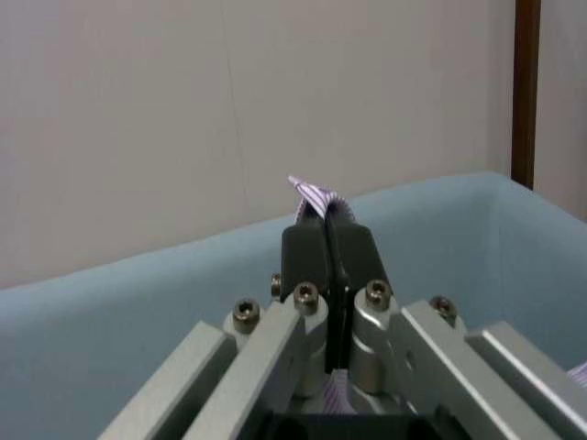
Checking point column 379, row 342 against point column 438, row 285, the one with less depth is point column 379, row 342.
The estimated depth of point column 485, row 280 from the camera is 72.5 cm.
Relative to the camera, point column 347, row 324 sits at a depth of 10.4 cm.
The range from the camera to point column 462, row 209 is 70.9 cm.
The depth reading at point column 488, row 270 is 72.1 cm.
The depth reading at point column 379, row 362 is 9.7 cm.
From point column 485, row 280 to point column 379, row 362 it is 77.7 cm.
